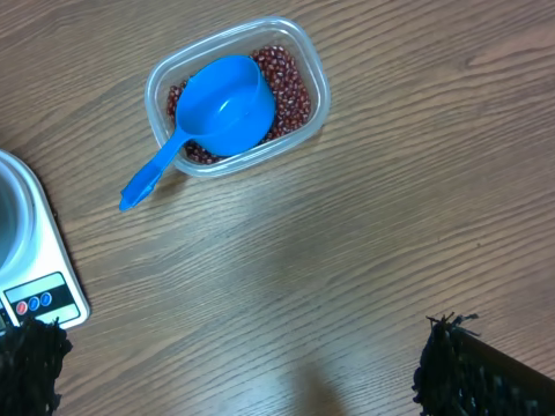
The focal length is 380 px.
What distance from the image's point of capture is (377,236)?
416 mm

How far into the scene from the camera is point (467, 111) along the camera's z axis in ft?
1.366

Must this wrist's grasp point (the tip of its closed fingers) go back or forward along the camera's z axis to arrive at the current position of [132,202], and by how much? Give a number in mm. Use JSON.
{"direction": "forward", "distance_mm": 221}

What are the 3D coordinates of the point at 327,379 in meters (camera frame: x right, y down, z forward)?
(0.055, 0.189, 0.419)

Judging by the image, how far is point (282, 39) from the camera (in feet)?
1.148

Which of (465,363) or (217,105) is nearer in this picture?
(465,363)

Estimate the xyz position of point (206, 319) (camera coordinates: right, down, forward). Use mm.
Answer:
(-79, 123, 409)

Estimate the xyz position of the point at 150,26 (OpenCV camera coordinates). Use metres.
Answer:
(-0.138, -0.199, 0.395)

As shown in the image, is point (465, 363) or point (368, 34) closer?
point (465, 363)

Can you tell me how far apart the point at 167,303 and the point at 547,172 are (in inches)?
17.09

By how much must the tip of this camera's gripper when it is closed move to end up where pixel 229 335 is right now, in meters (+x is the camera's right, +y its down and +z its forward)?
(-0.045, 0.107, 0.317)

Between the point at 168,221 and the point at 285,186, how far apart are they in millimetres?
133

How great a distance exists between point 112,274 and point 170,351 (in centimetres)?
10.8

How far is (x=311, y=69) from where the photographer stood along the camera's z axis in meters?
0.343

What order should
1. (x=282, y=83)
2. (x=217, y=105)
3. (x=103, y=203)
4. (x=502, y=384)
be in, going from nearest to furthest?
1. (x=502, y=384)
2. (x=217, y=105)
3. (x=282, y=83)
4. (x=103, y=203)

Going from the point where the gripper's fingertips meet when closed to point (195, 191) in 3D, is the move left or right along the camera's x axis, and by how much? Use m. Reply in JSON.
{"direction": "left", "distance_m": 0.081}

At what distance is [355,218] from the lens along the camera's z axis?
41.4 cm

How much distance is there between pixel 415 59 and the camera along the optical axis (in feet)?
1.351

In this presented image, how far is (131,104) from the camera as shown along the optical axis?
0.397m

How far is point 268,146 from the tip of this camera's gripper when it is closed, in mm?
261

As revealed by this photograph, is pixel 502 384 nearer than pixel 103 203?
Yes

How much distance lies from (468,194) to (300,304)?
217 mm

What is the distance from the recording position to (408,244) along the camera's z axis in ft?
1.372

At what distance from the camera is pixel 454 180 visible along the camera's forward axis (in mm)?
418

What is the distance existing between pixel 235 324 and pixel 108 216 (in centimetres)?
18.4

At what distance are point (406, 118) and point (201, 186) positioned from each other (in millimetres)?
232

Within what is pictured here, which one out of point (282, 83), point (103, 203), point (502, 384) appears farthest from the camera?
point (103, 203)
